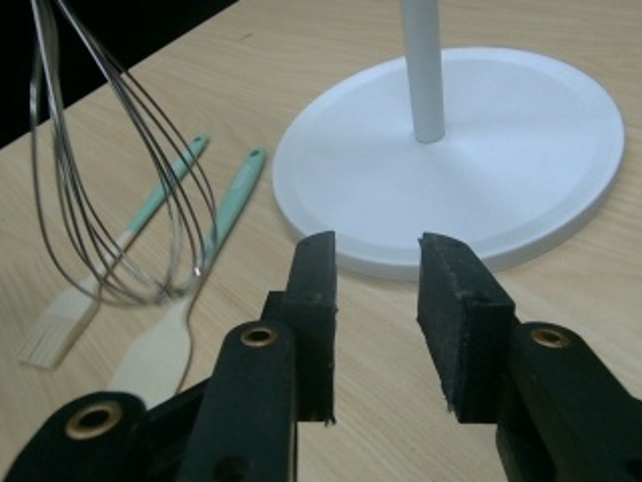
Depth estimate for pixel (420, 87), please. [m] ~0.241 metres
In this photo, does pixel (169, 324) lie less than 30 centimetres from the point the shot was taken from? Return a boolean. true
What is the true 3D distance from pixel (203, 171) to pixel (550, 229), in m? ~0.242 metres
